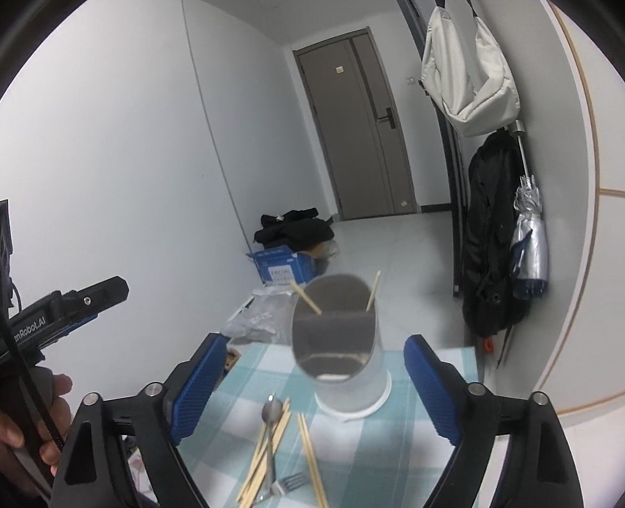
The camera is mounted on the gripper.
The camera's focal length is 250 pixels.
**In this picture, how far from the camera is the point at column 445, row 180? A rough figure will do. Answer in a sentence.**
From the viewpoint of this photo, the point at column 445, row 180 is 2.1 m away.

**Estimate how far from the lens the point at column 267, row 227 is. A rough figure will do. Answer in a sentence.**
Measured from the camera, the point at column 267, row 227 is 1.4 m away.

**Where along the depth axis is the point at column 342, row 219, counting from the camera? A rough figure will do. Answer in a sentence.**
From the viewpoint of this photo, the point at column 342, row 219 is 2.8 m away.

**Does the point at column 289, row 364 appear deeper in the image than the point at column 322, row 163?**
No.

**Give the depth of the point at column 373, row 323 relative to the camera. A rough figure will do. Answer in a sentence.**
The estimated depth of the point at column 373, row 323 from the camera is 0.3 m.

